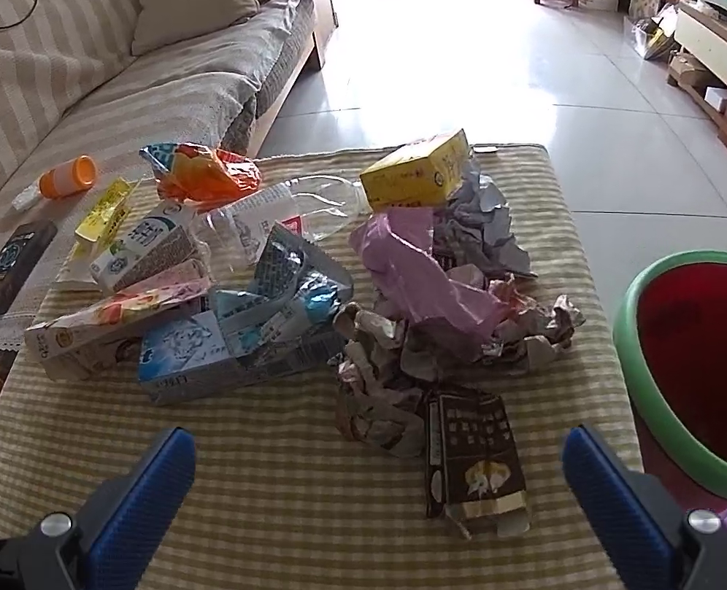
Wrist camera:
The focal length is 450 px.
From the camera's point of view, which is nearer: the spot at pixel <397, 279> or the spot at pixel <177, 49>? -> The spot at pixel <397, 279>
Between the spot at pixel <151, 221> and the spot at pixel <175, 371>, which is nearer the lens? -> The spot at pixel <175, 371>
Is it the spot at pixel <58, 117> or the spot at pixel <170, 299> that's closer to the camera? -> The spot at pixel <170, 299>
Give me the range from the camera to the spot at pixel <725, 295>. -> 37.6 cm
